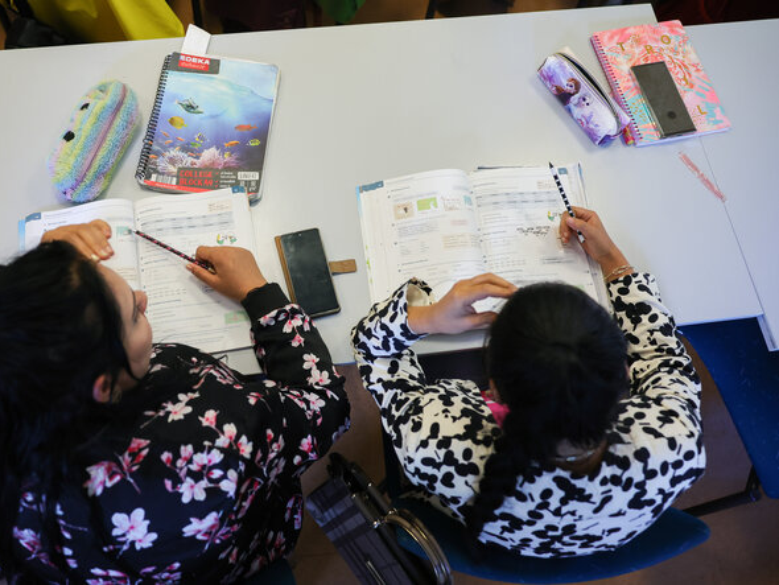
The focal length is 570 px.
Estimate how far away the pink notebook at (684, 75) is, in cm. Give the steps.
Opposite edges: (641, 24), (679, 139)
True size across the view: about 26.5 cm
Size in pixels = sqrt((679 - 641)^2 + (139 - 24)^2) = 121 px
Depth = focal length * true size / size in pixels = 570 * 26.5 / 121 = 124.8 cm
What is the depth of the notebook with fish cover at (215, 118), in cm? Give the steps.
Opposite edges: (215, 57), (193, 192)
True size across the view: about 28.3 cm
Size in pixels = sqrt((215 - 193)^2 + (192 - 57)^2) = 137 px
Depth = focal length * true size / size in pixels = 570 * 28.3 / 137 = 117.7 cm
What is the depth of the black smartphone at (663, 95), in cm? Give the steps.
Opposite edges: (647, 63), (680, 136)
True size across the view: about 17.2 cm
Size in pixels = sqrt((680 - 647)^2 + (136 - 63)^2) = 80 px
Depth = focal length * true size / size in pixels = 570 * 17.2 / 80 = 122.5 cm
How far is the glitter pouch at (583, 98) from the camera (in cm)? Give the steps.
Opposite edges: (546, 56), (616, 138)
True size across the view: about 22.2 cm
Size in pixels = sqrt((616 - 546)^2 + (138 - 56)^2) = 108 px
Depth = focal length * true size / size in pixels = 570 * 22.2 / 108 = 117.2 cm
